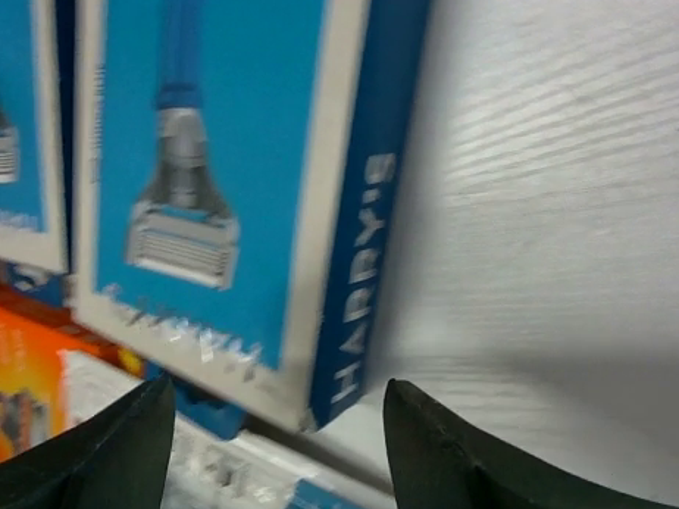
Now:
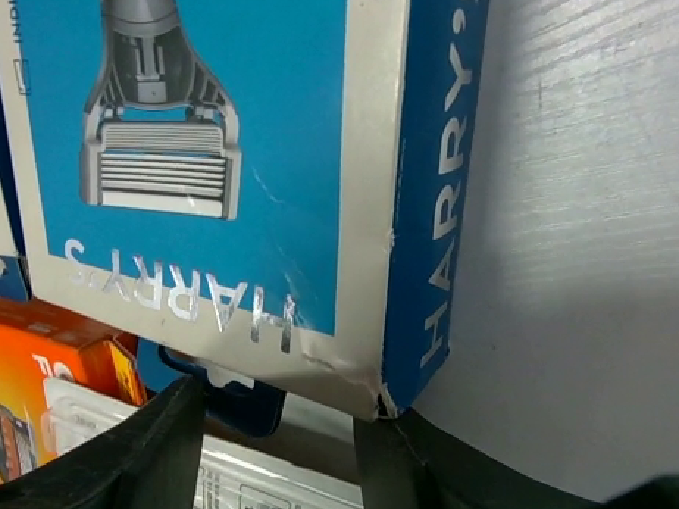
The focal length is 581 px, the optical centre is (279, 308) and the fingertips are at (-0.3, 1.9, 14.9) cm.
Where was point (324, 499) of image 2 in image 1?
[266, 461]
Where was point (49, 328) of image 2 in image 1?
[77, 330]
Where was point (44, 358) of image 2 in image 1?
[69, 352]
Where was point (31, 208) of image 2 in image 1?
[88, 258]
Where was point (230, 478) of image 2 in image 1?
[200, 441]
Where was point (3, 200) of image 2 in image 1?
[60, 233]
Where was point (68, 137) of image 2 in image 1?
[121, 215]
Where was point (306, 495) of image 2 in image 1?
[254, 458]
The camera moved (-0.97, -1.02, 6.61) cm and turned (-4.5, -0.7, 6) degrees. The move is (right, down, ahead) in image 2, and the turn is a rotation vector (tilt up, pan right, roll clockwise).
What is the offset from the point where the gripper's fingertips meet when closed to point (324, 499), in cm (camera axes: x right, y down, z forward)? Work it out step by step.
Match in image 1: (266, 461)
Lens distortion: small
Corrected for the turn = (266, 461) rotated by (4.5, 0.7, -6) degrees = (287, 413)
Shift in y = 413 − 499 = -86 px
Pixels from centre = 413 − 308 = 105 px
Depth = (focal length × move down − pixels from centre × move ahead) ÷ shift = (581 × (-1.02) − 105 × 6.61) ÷ (-86) = (-592.62 − 694.05) ÷ (-86) = -1286.67 ÷ (-86) = 15.0 cm
Right of the camera = (x − centre x) × depth ÷ focal length = (324 − 279) × 15.0 ÷ 581 = 1.2 cm
Down from the camera = (y − centre y) × depth ÷ focal length = (499 − 308) × 15.0 ÷ 581 = 4.9 cm
Offset = (right, down, depth) − fingertips = (1.2, 4.9, 15.0) − (-0.3, 1.9, 14.9) = (1.5, 3.0, 0.1) cm
Between the fingers? no
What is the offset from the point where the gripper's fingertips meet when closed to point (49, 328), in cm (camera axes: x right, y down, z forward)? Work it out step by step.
Match in image 1: (77, 330)
Lens distortion: small
Corrected for the turn = (77, 330) rotated by (4.5, 0.7, -6) degrees = (86, 305)
Shift in x = 86 − 49 = 37 px
Pixels from centre = 86 − 279 = -193 px
Depth = (focal length × move right − pixels from centre × move ahead) ÷ shift = (581 × (-0.97) − (-193) × 6.61) ÷ 37 = (-563.57 − (-1275.73)) ÷ 37 = 712.16 ÷ 37 = 19.2 cm
Right of the camera = (x − centre x) × depth ÷ focal length = (49 − 279) × 19.2 ÷ 581 = -7.6 cm
Down from the camera = (y − centre y) × depth ÷ focal length = (328 − 308) × 19.2 ÷ 581 = 0.7 cm
Offset = (right, down, depth) − fingertips = (-7.6, 0.7, 19.2) − (-0.3, 1.9, 14.9) = (-7.3, -1.2, 4.3) cm
Between the fingers? no
